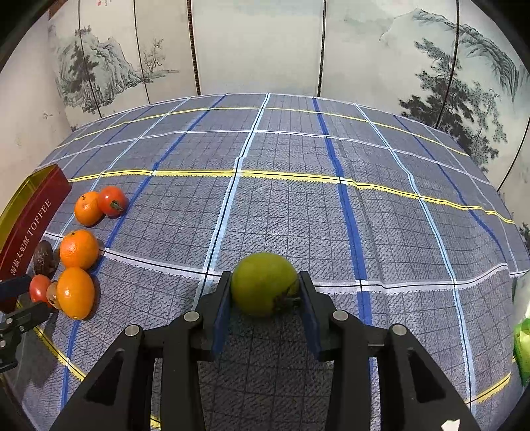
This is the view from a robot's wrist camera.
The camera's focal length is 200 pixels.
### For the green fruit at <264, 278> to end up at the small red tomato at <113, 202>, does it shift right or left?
left

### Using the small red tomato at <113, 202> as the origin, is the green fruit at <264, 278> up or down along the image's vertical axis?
down

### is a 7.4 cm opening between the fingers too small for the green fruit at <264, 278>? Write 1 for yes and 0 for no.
0

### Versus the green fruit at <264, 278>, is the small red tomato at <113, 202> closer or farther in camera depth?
farther

